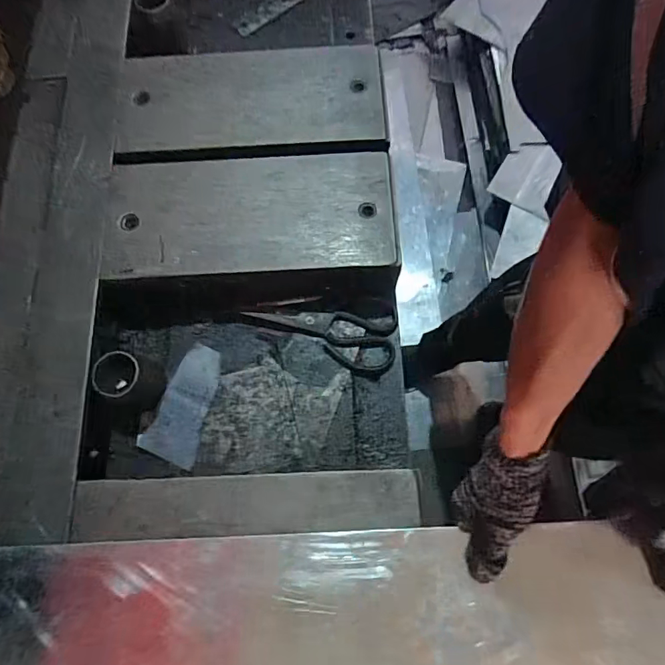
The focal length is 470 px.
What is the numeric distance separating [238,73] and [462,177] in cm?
101.5

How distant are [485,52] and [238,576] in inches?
65.87

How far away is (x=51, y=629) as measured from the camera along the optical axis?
0.46 metres

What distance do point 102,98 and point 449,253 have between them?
1.04 m

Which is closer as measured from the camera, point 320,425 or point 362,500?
point 362,500

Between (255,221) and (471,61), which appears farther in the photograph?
(471,61)

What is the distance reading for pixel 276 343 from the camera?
632 millimetres

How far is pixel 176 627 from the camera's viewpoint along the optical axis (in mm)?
457

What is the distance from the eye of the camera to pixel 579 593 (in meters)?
0.47

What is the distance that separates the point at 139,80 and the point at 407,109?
1126 millimetres

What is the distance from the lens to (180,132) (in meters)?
0.64

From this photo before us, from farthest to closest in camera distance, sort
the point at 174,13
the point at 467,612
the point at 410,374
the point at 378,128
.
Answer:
the point at 410,374
the point at 174,13
the point at 378,128
the point at 467,612

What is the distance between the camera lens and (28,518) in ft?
1.62

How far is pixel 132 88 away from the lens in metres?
0.66

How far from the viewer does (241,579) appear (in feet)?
1.54

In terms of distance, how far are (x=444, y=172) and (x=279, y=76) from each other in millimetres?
963

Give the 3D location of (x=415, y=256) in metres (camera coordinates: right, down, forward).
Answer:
(0.253, -0.230, 1.433)

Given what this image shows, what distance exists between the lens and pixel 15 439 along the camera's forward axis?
0.52 meters

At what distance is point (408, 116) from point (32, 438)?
146.5cm

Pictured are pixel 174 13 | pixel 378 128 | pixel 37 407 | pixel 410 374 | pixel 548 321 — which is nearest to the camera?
pixel 548 321

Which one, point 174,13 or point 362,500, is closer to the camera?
point 362,500

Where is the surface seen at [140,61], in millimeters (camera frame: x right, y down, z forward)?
(-275, -389, 679)

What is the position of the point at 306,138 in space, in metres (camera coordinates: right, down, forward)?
(-0.035, -0.260, 0.633)
